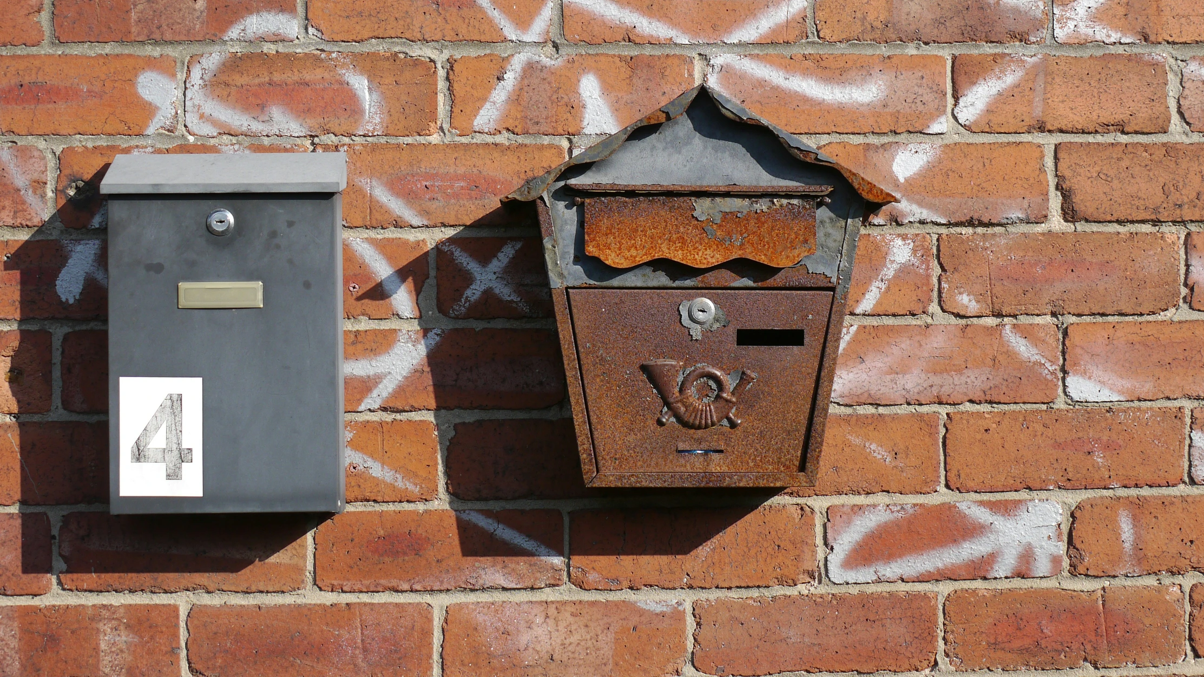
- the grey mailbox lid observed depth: 1.25 m
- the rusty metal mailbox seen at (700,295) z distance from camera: 1.24 m
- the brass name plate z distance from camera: 1.24 m
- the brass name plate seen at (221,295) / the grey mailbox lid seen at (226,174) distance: 0.11 m
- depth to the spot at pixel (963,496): 1.36 m
